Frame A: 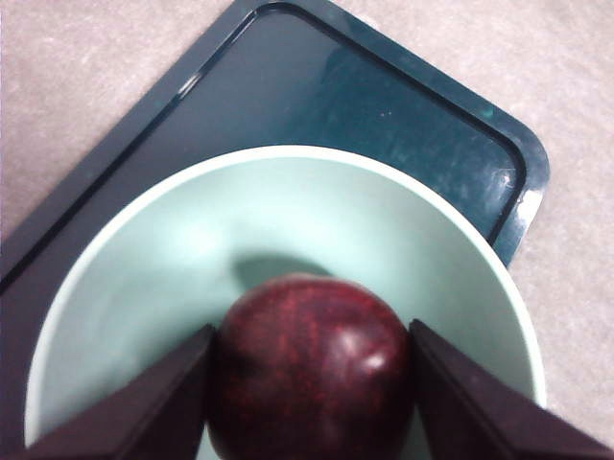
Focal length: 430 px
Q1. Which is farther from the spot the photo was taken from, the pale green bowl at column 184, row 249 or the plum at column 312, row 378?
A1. the pale green bowl

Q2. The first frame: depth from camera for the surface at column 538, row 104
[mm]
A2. around 212mm

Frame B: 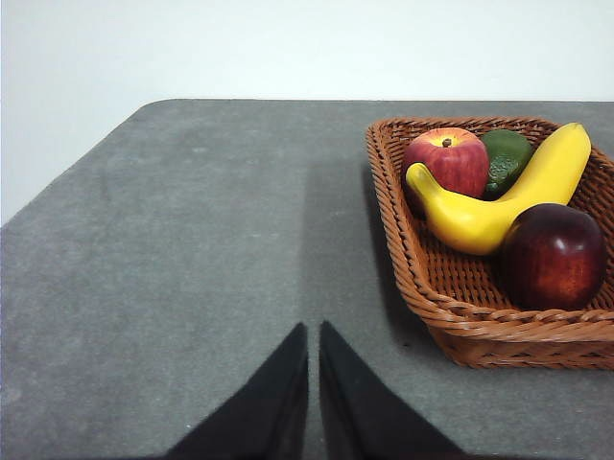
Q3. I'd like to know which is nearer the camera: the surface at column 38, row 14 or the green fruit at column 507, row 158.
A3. the green fruit at column 507, row 158

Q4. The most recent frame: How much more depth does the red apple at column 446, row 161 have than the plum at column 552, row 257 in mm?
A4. around 73mm

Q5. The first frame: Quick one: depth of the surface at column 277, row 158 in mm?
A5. around 126mm

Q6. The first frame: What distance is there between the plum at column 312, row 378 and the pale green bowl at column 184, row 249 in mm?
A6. around 66mm

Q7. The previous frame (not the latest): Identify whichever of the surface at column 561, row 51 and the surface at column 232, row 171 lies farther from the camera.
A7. the surface at column 561, row 51

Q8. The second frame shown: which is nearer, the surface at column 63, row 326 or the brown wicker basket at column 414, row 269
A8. the brown wicker basket at column 414, row 269

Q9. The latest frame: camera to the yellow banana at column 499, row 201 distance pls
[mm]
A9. around 319mm

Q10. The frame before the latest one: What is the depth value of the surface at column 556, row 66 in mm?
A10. around 221mm

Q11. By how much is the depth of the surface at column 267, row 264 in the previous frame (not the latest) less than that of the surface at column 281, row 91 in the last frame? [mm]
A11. 528mm

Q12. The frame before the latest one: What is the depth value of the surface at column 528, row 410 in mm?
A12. around 77mm

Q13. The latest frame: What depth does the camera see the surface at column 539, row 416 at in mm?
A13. around 231mm

